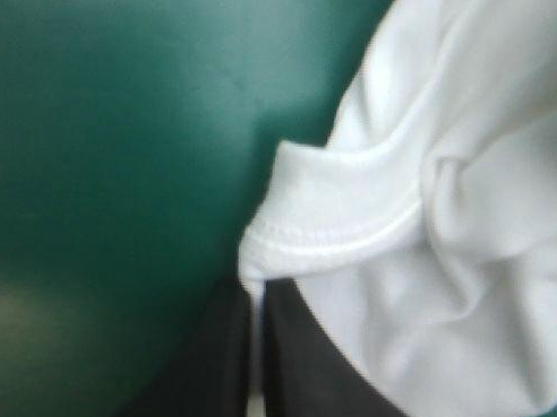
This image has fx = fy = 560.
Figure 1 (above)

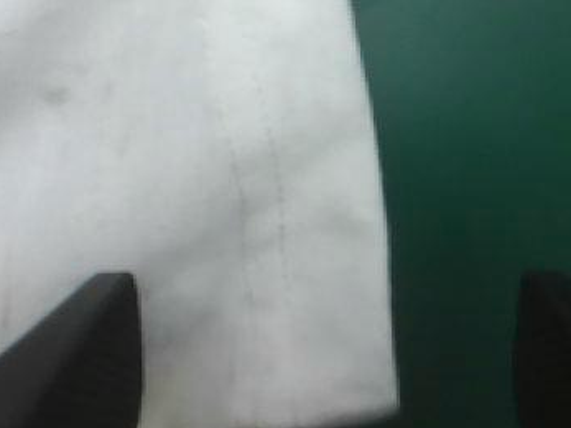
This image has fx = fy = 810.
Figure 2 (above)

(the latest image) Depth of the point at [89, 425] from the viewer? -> 10.2 centimeters
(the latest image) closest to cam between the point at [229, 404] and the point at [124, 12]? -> The point at [124, 12]
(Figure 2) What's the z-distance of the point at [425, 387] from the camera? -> 14.7 centimeters
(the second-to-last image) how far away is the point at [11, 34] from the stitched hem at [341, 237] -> 6.9 centimeters
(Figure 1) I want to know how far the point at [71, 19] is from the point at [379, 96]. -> 5.6 centimeters
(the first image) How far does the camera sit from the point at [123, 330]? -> 11.4 centimeters
